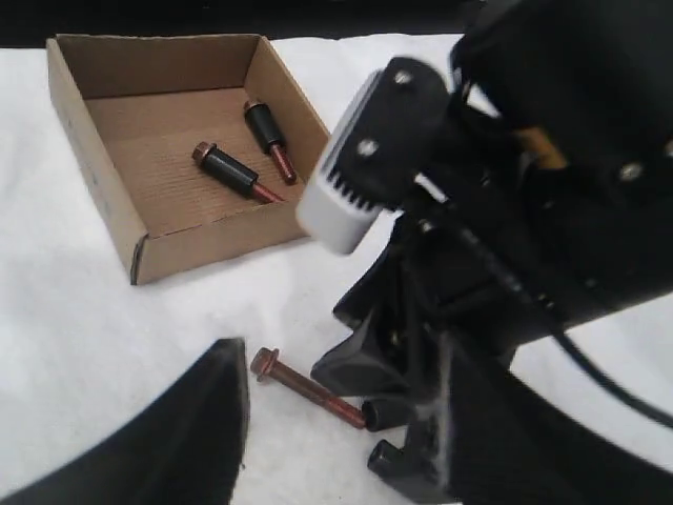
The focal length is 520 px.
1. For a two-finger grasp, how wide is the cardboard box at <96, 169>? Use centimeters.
Around 15.9 cm, I'd say.
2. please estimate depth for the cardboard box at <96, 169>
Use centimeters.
Close to 29.0 cm.
